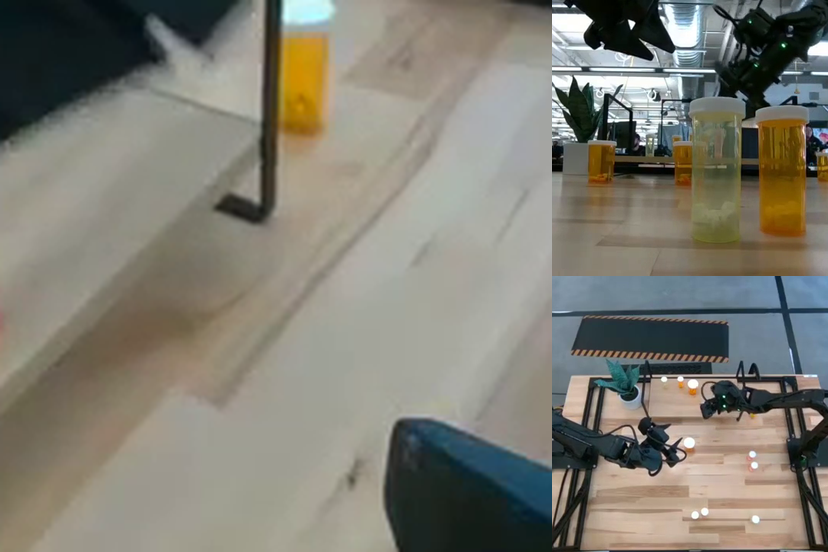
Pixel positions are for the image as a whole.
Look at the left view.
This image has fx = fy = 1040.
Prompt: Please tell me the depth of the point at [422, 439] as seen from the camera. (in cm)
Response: 10.6 centimetres

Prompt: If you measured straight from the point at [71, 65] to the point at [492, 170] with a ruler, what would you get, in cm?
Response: 27.6 centimetres

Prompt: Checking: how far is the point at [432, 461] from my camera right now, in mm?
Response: 103 millimetres

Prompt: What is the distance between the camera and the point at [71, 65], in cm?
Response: 25.4 centimetres

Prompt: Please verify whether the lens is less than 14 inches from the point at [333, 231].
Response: no

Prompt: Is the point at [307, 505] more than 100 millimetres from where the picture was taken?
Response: yes

